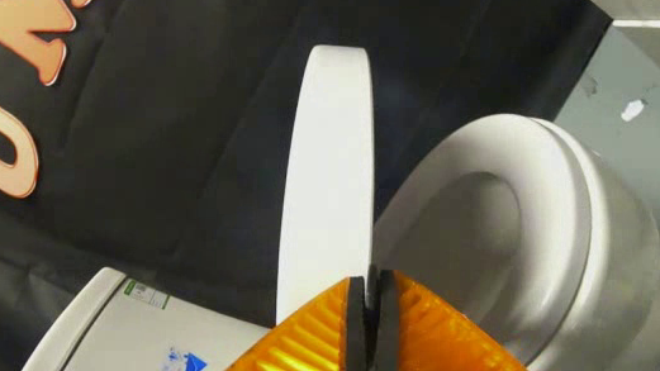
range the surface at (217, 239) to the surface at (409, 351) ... 107 cm
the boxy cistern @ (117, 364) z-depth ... 43 cm
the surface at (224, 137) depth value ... 97 cm
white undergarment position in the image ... white undergarment not found
